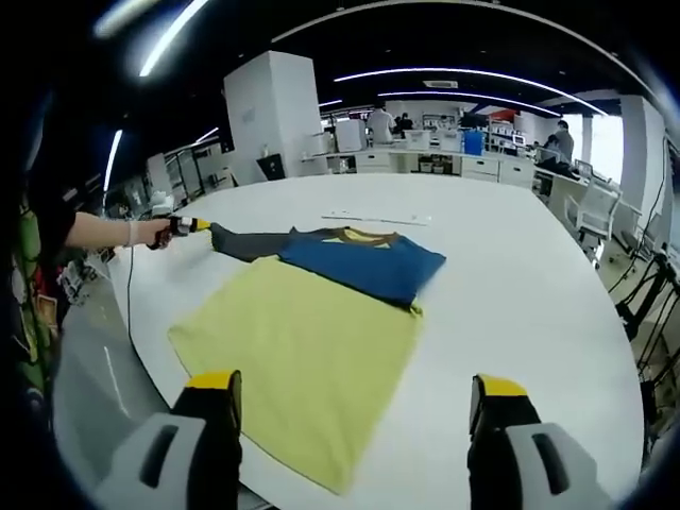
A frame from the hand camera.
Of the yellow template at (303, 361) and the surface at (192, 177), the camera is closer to the yellow template at (303, 361).
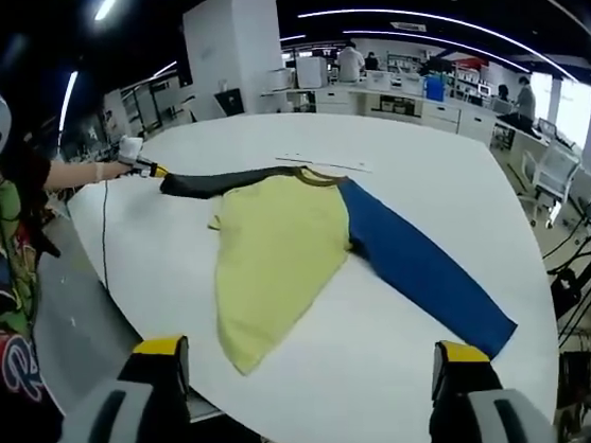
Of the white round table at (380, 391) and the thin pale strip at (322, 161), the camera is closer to the white round table.
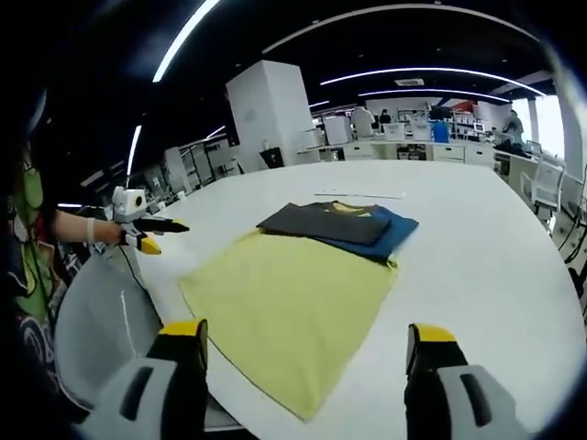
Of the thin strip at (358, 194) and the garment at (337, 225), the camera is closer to the garment.
